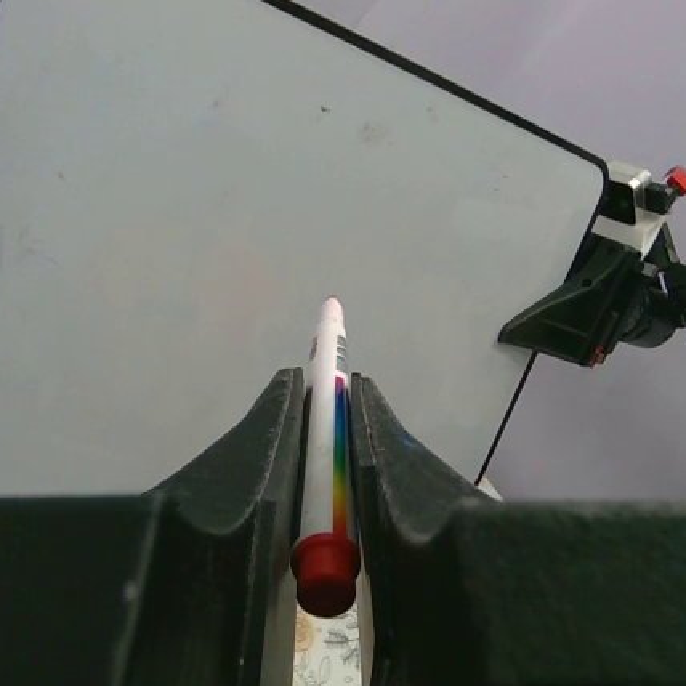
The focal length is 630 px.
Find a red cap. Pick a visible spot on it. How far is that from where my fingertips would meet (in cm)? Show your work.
Where the fingertips would meet: pixel (327, 388), depth ≈ 14.9 cm
Red cap: pixel (326, 558), depth ≈ 8.7 cm
Forward = object depth - fingertip depth = 8.7 - 14.9 = -6.2 cm
Right of the fingertips ≈ 0.0 cm
Down from the fingertips ≈ 1.6 cm
Straight-line distance = √(forward² + right² + down²) = √((-6.2)² + 0.0² + 1.6²) = 6.4 cm
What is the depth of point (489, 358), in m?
0.493
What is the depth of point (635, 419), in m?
0.778
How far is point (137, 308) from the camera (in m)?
0.285
